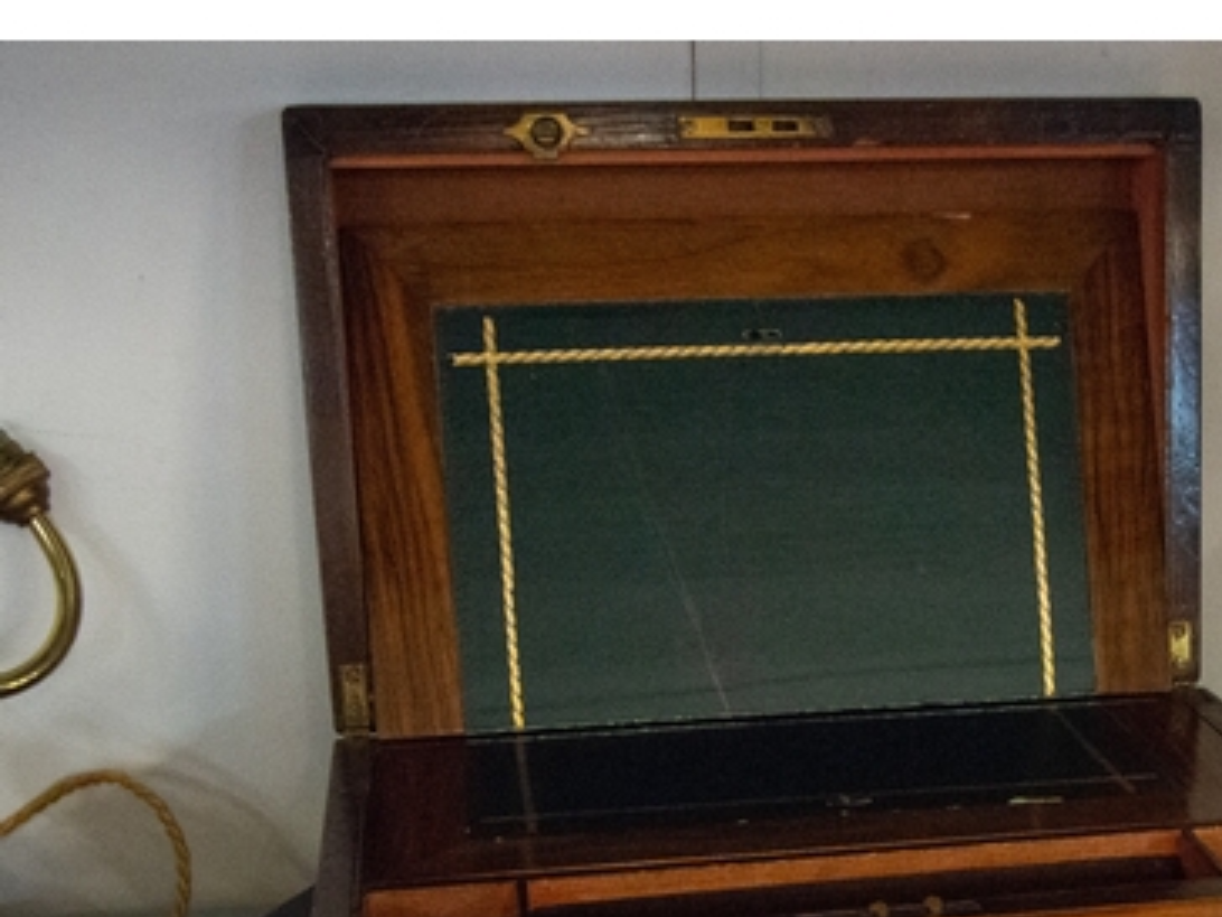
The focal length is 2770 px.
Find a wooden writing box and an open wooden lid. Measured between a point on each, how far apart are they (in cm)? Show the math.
Wooden writing box: at (790, 676), depth ≈ 102.4 cm
Open wooden lid: at (750, 404), depth ≈ 102.6 cm
Difference in the image plane ≈ 10.2 cm
Depth difference = 102.6 − 102.4 = 0.2 cm
Distance = √(difference in the image plane² + depth difference²) = √(10.2² + 0.2²) = 10.2 cm
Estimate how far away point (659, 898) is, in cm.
89.9
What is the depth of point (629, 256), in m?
1.009
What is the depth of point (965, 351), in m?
1.036
